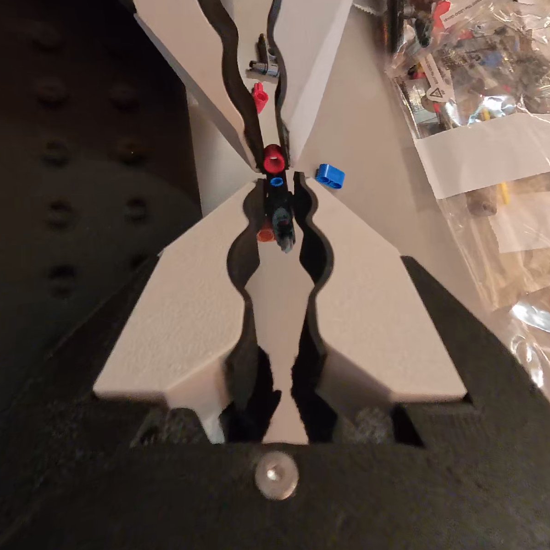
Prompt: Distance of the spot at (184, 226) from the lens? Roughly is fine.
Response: Roughly 14 cm

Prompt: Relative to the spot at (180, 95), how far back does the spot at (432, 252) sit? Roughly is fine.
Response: Roughly 8 cm

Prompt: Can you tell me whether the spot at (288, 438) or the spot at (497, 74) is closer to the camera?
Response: The spot at (288, 438)

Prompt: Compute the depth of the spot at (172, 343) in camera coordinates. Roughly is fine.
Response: Roughly 7 cm

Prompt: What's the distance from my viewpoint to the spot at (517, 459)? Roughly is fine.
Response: Roughly 6 cm

